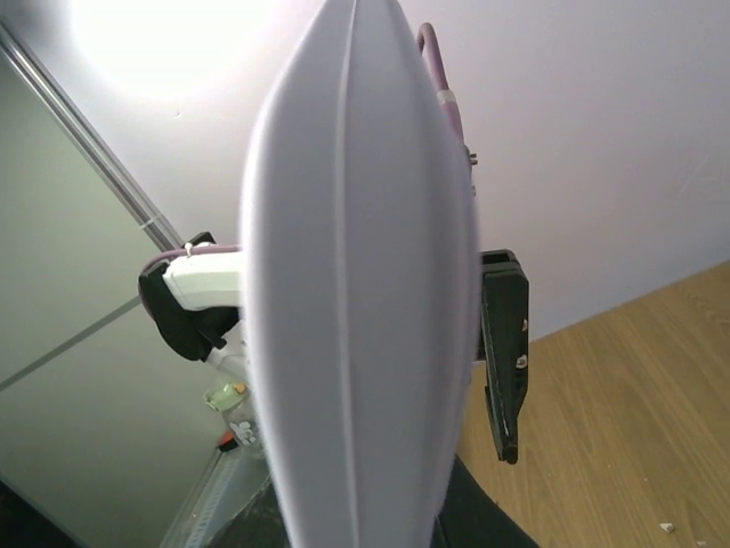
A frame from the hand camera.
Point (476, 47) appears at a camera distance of 62 centimeters.
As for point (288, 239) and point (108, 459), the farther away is point (108, 459).
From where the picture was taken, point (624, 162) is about 66 centimeters away.
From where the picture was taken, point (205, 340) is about 50 centimeters away.
